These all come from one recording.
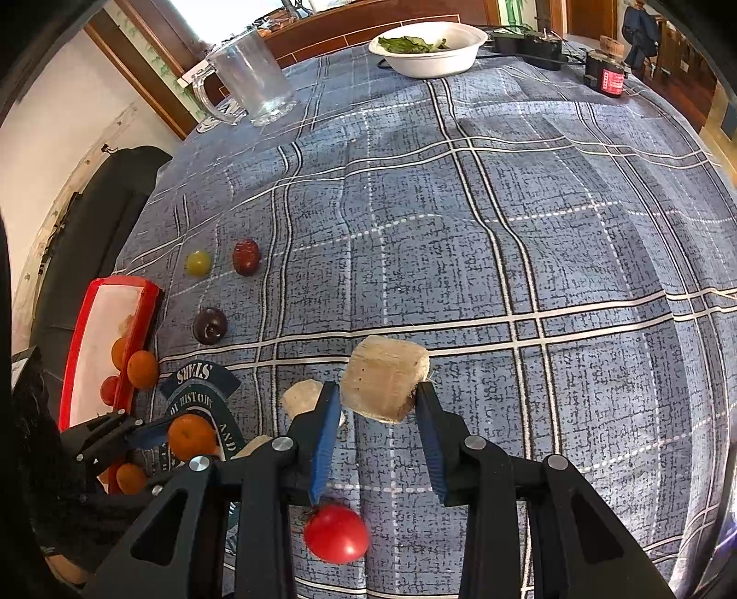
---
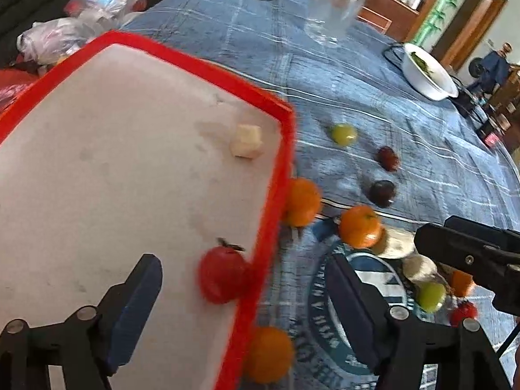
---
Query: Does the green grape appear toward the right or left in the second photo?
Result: Right.
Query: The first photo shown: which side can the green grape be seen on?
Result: Left.
